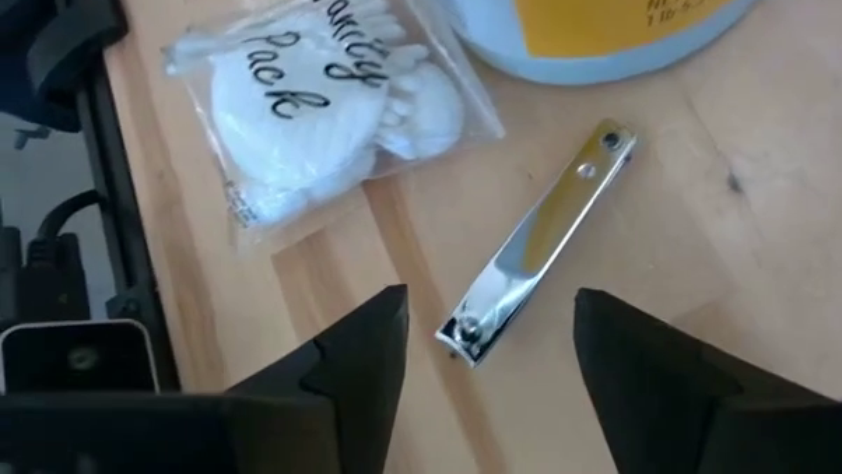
Tell me the sideways distance I'd have to cover to line up with the silvery nail clipper seen at (539, 262). Answer: right: 1.5 cm
Along the viewing direction, how far away is the silvery nail clipper seen at (539, 262)? Answer: roughly 12.9 cm
